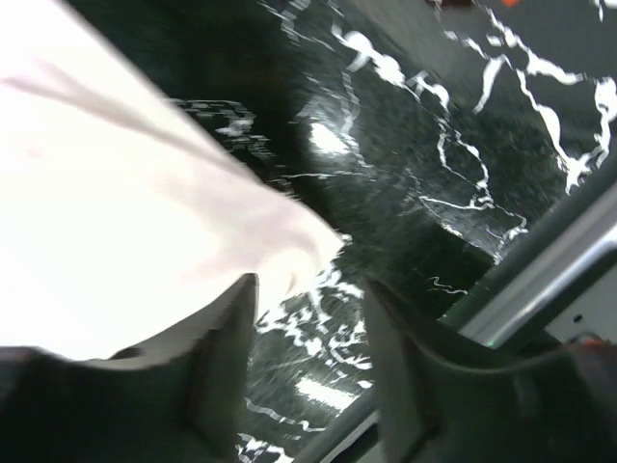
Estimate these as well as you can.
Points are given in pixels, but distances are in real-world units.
Input: Find the distance between pixel (x=294, y=327) and pixel (x=415, y=80).
Output: approx. 14 cm
Input: Is the camera more than 30 cm away from pixel (x=400, y=215)? (Y/N)
Output: N
Input: What is the distance between the camera and pixel (x=415, y=80)?
Output: approx. 16 cm
Input: How far from the camera would you say pixel (x=420, y=27) is?
Output: approx. 15 cm
